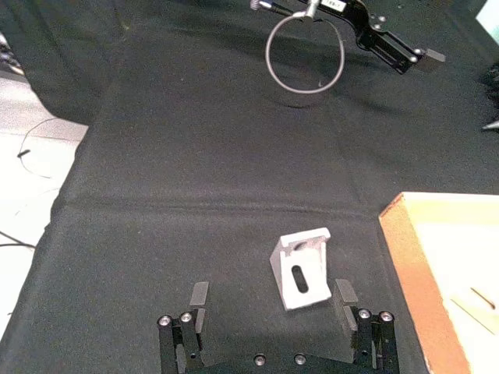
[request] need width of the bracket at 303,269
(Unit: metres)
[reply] 0.039 metres
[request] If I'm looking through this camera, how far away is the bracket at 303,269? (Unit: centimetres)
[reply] 22.9 centimetres
